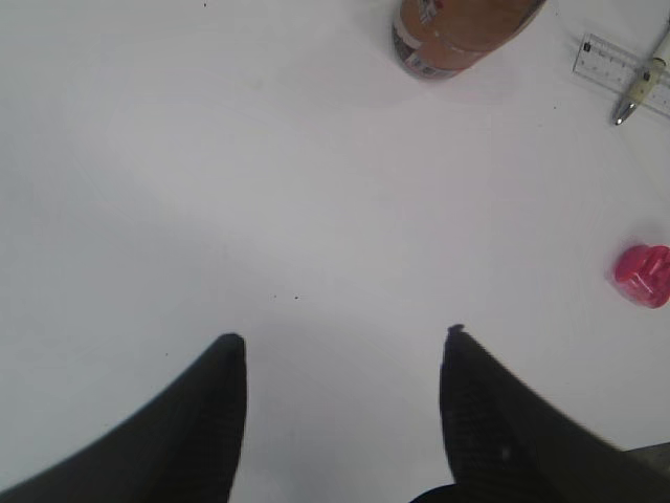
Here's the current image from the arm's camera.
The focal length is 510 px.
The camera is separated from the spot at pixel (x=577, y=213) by 0.355 meters.
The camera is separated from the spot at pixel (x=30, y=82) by 0.283 meters.
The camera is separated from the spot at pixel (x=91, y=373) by 0.292 meters.
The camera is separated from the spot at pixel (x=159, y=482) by 0.067 meters.
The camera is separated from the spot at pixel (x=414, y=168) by 0.330 meters.
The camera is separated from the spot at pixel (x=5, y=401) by 0.283 meters.
